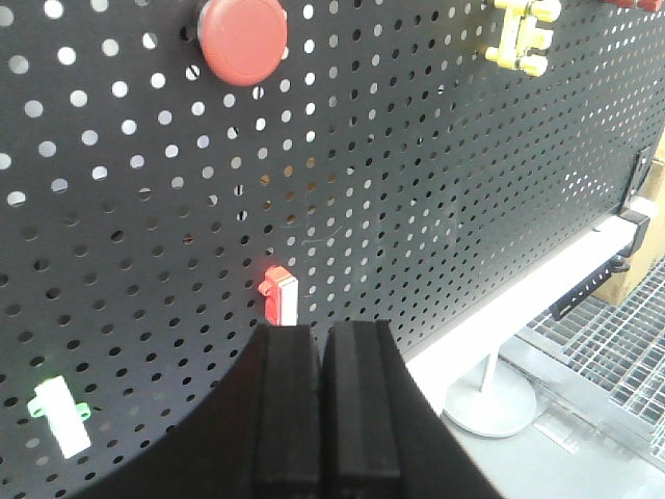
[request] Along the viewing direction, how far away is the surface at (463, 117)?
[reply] About 36.8 cm from the camera.
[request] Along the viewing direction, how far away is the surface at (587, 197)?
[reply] About 60.8 cm from the camera.
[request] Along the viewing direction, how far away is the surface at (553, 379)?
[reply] About 138.0 cm from the camera.
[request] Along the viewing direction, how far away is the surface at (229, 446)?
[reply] About 6.8 cm from the camera.
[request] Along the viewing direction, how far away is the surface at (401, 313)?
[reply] About 43.9 cm from the camera.
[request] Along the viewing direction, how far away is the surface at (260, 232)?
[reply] About 28.6 cm from the camera.
